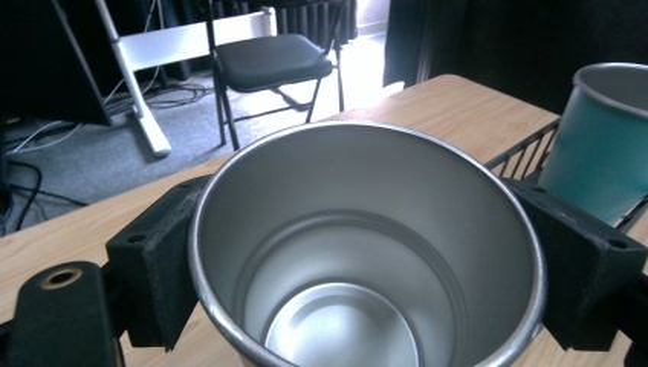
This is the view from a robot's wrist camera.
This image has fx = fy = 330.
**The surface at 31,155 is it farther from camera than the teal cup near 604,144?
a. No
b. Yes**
b

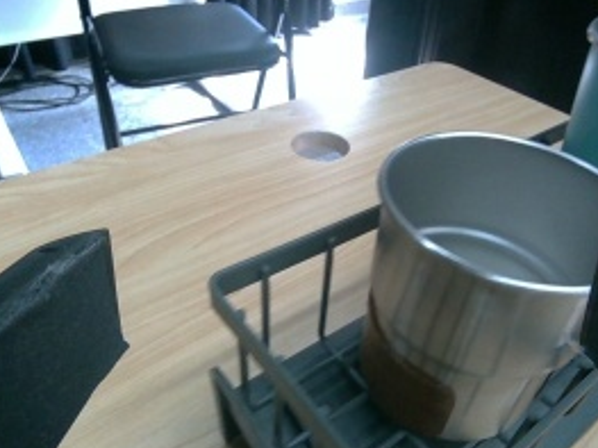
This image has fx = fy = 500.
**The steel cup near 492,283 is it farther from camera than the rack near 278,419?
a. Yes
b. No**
b

